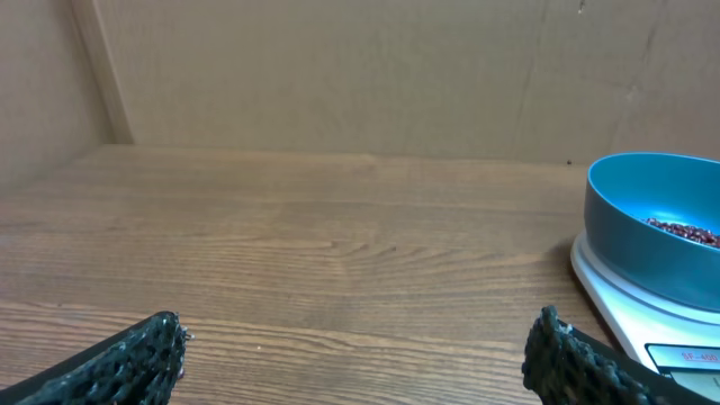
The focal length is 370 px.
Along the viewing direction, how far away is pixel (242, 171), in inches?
Around 22 inches.
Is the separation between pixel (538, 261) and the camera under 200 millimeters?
nope
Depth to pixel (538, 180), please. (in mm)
I'd estimate 530 millimeters.
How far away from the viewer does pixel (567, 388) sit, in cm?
It's 8 centimeters away.
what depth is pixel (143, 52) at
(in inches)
Pixel (143, 52) sits about 23 inches away.
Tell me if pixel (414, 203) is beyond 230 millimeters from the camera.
yep
